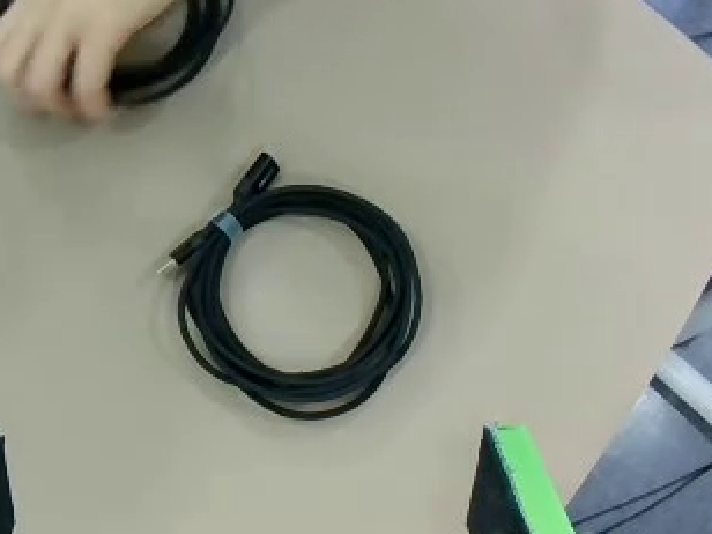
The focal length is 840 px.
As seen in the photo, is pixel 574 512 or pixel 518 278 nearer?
pixel 518 278

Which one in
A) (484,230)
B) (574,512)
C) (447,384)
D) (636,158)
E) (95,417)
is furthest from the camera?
(574,512)

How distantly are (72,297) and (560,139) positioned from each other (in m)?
0.330

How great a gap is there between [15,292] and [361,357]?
0.675 ft

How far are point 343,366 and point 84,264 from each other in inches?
6.41

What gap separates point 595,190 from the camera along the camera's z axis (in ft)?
1.783

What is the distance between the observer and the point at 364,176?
519mm

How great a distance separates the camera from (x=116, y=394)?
17.97 inches

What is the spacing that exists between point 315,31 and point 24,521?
359 mm

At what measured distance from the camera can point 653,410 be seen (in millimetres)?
1418

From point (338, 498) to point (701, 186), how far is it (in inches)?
12.96

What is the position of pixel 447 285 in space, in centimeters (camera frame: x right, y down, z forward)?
(5.6, 1.1, 50.8)

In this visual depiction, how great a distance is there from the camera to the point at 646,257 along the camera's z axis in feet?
1.761

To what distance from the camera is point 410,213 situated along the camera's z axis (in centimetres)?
51.7

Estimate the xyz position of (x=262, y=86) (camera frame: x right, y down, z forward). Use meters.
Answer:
(-0.058, -0.115, 0.525)

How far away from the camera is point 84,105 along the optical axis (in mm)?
451

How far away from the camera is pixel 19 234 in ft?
1.549

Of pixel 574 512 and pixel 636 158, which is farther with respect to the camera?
pixel 574 512

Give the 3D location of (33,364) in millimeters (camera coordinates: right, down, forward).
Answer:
(-183, 57, 453)

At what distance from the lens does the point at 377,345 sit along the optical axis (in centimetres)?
47.1

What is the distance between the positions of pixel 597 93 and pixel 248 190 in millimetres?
258

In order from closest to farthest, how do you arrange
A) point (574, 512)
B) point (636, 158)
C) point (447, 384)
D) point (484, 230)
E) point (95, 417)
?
point (95, 417), point (447, 384), point (484, 230), point (636, 158), point (574, 512)

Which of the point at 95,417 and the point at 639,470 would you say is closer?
the point at 95,417
